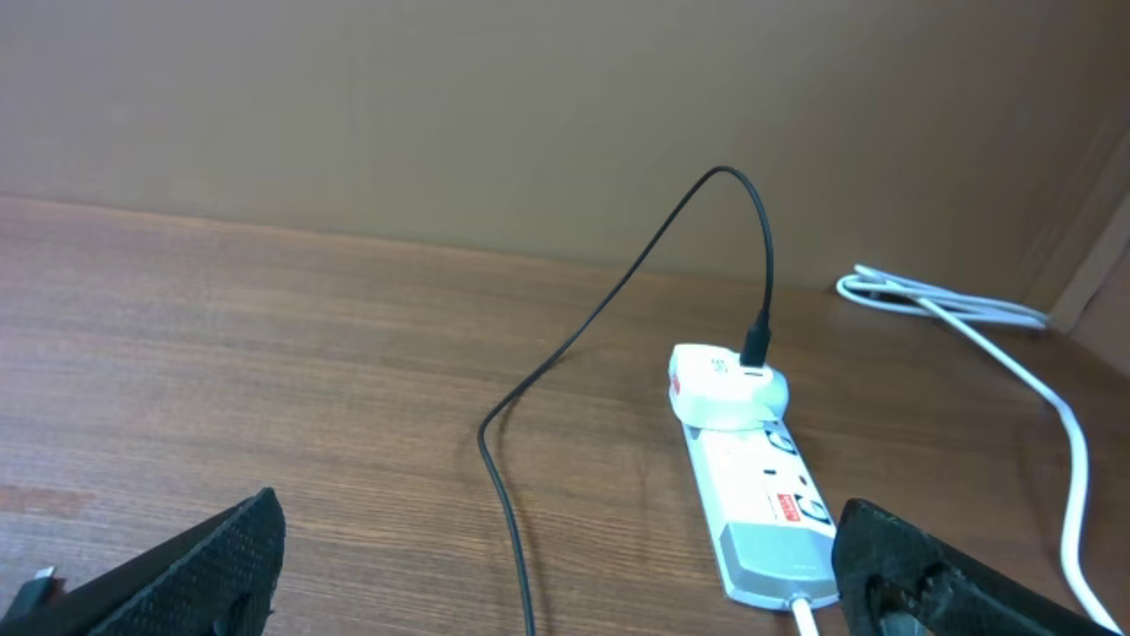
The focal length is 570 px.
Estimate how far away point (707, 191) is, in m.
0.586
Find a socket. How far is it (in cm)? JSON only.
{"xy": [751, 477], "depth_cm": 32.1}
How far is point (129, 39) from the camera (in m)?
0.532
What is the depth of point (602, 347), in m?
0.474
